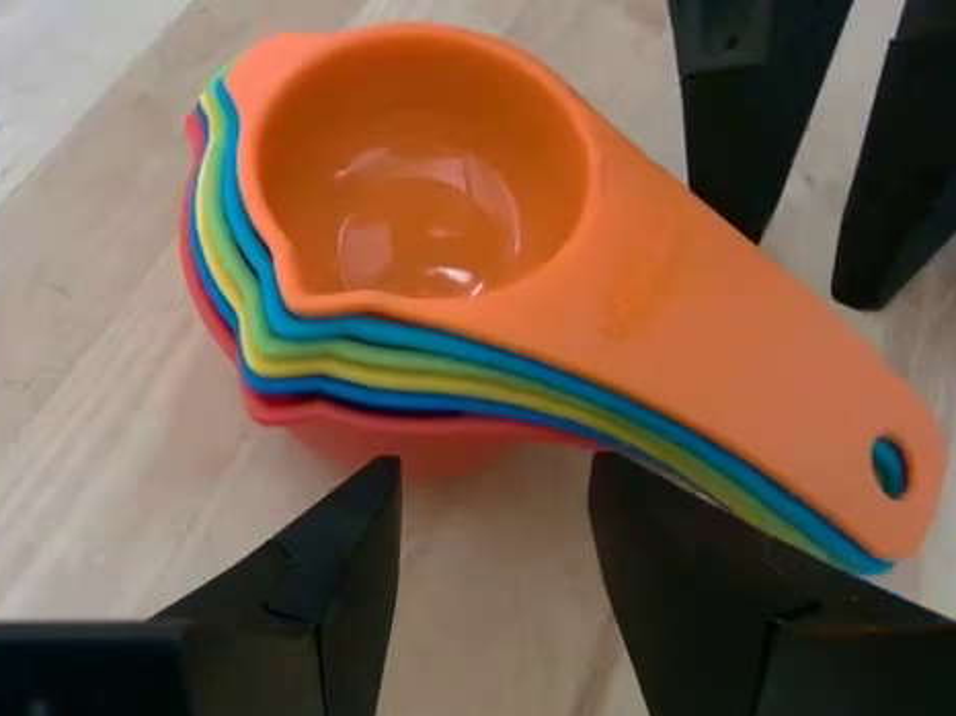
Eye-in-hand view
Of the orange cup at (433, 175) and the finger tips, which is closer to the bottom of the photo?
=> the finger tips
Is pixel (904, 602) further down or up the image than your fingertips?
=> down
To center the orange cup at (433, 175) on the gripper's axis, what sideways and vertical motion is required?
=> left 11 mm, then up 48 mm
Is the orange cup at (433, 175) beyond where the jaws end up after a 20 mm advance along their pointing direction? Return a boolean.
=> true
